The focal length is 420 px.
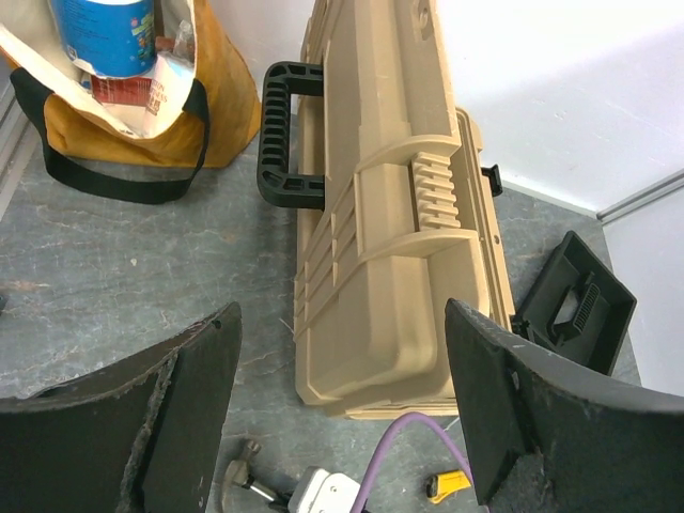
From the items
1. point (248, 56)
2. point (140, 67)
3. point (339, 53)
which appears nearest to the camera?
point (339, 53)

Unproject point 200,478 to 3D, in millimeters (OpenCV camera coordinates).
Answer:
(-39, 58, 109)

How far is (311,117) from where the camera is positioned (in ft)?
1.422

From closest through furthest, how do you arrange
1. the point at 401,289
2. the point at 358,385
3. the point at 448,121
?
the point at 401,289 < the point at 448,121 < the point at 358,385

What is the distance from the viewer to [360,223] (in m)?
0.224

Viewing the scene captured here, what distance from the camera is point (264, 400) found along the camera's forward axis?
0.533 m

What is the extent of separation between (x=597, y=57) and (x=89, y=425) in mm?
799

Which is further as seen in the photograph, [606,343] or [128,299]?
[606,343]

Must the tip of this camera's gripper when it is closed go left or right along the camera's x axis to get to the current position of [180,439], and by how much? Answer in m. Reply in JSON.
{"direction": "left", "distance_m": 0.037}

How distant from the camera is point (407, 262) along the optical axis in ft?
0.677

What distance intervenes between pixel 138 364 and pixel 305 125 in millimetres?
383

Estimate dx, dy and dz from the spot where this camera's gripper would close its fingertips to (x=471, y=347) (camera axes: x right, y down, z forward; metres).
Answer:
(0.036, 0.005, -0.033)

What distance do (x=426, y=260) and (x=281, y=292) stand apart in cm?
41.6

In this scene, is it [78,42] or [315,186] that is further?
[78,42]

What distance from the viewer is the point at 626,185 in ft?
3.068

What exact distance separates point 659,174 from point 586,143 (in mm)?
226

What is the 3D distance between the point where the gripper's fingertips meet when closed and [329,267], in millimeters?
124

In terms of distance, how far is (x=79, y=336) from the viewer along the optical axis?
47.7 centimetres

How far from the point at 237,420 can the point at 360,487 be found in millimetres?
193

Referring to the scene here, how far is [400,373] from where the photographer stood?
0.653ft

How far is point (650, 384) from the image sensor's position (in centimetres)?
85.3

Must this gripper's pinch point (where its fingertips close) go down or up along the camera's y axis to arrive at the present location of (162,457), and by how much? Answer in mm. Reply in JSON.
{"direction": "down", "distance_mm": 22}

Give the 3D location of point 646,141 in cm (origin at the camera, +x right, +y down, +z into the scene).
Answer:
(58.1, -22.7, 80.9)

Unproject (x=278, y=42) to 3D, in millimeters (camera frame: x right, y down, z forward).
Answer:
(-110, -338, 654)

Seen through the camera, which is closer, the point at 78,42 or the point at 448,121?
the point at 448,121

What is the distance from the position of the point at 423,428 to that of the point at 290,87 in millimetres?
492

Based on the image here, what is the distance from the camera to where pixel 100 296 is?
50.2 cm
